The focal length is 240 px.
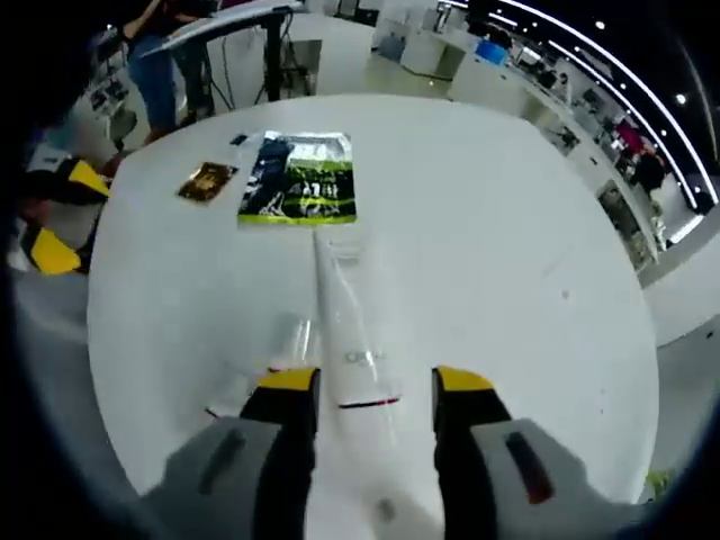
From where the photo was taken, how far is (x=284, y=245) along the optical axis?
0.659ft

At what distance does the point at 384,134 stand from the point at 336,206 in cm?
16.7

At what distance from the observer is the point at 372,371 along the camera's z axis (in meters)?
0.142

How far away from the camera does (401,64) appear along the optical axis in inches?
105.59

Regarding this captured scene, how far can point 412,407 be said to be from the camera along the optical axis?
0.526 ft

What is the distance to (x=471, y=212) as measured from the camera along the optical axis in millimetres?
273

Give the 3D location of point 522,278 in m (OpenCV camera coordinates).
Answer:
(0.181, 0.017, 0.244)

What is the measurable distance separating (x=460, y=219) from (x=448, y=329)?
0.132m

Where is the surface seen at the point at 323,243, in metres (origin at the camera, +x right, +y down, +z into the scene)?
(-0.044, -0.019, 0.209)

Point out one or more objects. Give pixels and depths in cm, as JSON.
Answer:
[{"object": "long white tube", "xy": [351, 338], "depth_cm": 17.6}, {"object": "white bench", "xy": [506, 225], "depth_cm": 27.8}, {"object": "green sachet", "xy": [300, 178], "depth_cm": 23.8}]

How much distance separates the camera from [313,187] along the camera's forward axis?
0.772ft

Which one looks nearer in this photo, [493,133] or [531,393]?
[531,393]

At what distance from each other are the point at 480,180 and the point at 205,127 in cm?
44.4

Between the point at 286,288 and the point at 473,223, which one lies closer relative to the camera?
the point at 286,288

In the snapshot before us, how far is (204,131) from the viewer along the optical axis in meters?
0.256

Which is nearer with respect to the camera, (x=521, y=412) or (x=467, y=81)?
(x=521, y=412)

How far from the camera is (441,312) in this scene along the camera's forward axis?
203 millimetres

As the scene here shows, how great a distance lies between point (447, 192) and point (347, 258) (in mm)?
160
